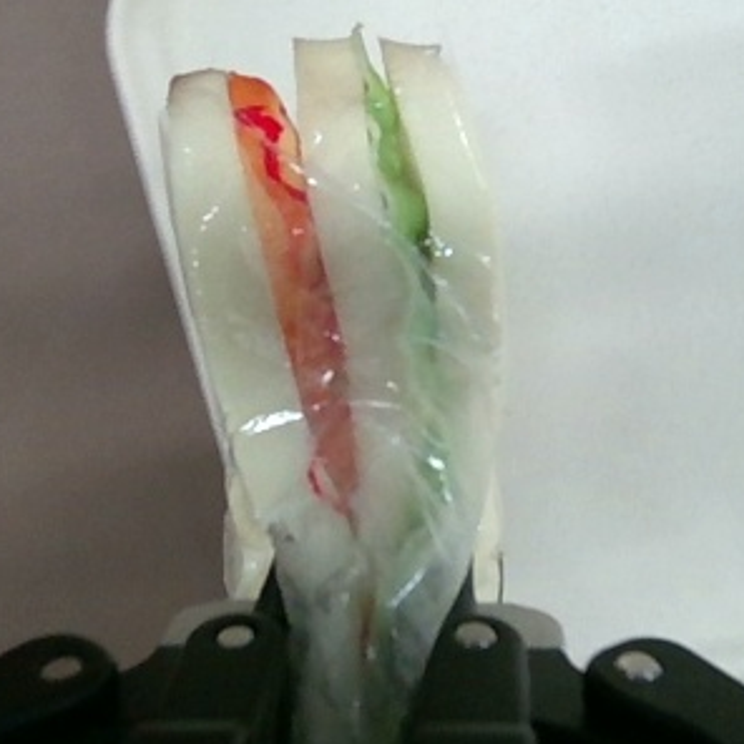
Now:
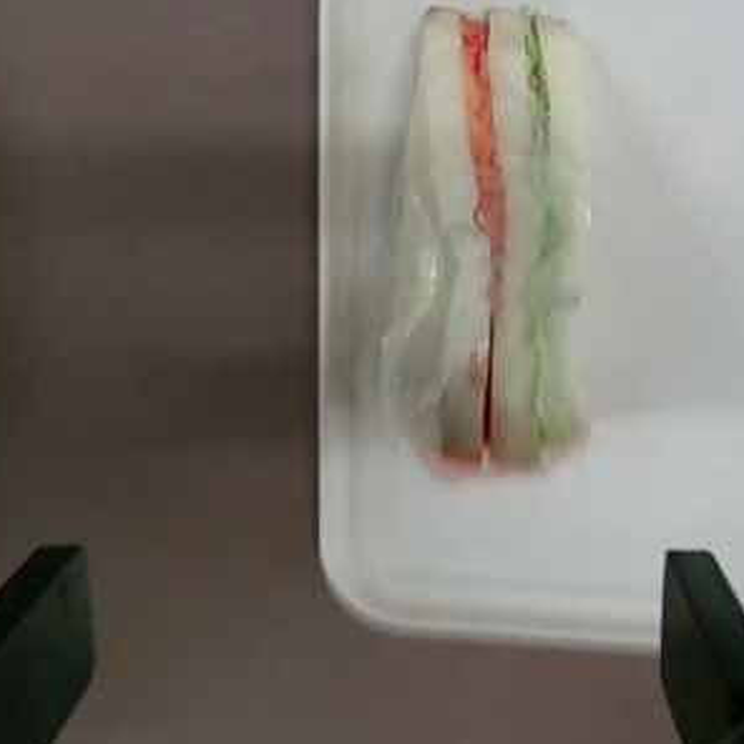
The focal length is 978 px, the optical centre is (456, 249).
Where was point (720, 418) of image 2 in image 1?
[708, 426]
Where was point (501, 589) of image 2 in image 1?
hidden
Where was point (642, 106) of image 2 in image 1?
[508, 84]
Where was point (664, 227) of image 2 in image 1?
[575, 217]
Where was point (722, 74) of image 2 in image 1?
[589, 21]
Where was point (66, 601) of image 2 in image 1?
on the gripper
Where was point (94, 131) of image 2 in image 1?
out of view
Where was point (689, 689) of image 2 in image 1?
on the gripper
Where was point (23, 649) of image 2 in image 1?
on the gripper
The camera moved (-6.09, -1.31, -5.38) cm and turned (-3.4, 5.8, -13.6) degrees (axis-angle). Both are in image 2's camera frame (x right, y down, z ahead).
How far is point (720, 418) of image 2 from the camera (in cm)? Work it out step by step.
Match in image 1: (708, 426)
Lens distortion: small
Corrected for the turn = (708, 426) rotated by (3.4, -5.8, 13.6) degrees = (563, 405)
Shift in x = 563 - 720 = -157 px
Pixels from centre = 563 - 456 = 107 px
Depth = (focal length × move right - pixels from centre × move ahead) / shift = (978 × (-6.09) - 107 × (-5.38)) / (-157) = (-5956.02 - (-575.66)) / (-157) = -5380.36 / (-157) = 34.3 cm
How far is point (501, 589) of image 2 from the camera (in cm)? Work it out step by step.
Match in image 1: hidden, so can't triangulate
Depth by eye ≈ 37.1 cm
